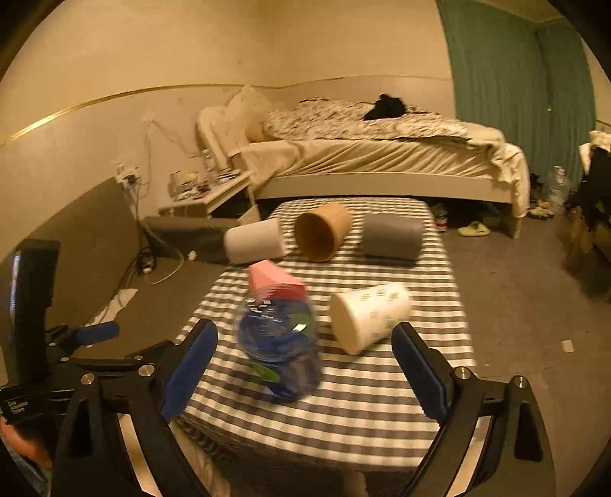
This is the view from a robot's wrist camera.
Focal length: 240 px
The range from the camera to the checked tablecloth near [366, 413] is 0.187 m.
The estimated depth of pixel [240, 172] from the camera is 1.310 m.
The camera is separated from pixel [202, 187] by 1.164 m.
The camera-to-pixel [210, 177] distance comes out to 1.127 m.
